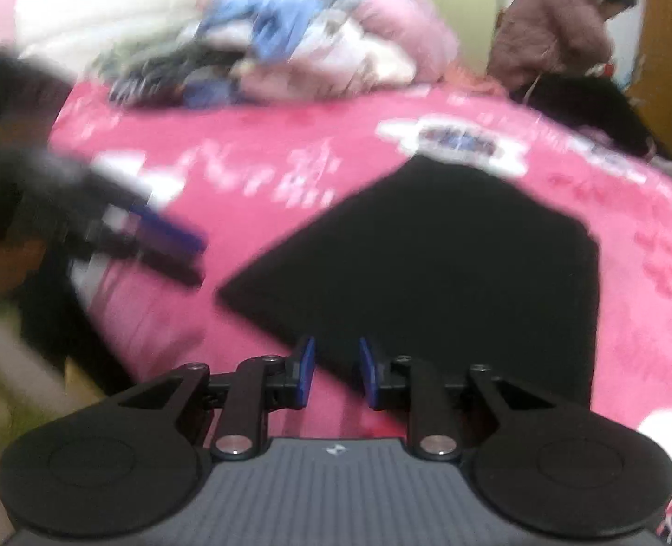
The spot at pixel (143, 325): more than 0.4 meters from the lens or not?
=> no
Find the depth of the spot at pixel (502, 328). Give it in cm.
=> about 20.4 centimeters
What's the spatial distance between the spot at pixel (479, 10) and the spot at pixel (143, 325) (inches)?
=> about 87.7 inches
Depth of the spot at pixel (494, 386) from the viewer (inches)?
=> about 3.0 inches
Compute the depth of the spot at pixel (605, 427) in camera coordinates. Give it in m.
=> about 0.049 meters
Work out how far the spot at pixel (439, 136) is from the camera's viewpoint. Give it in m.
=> about 0.510 meters
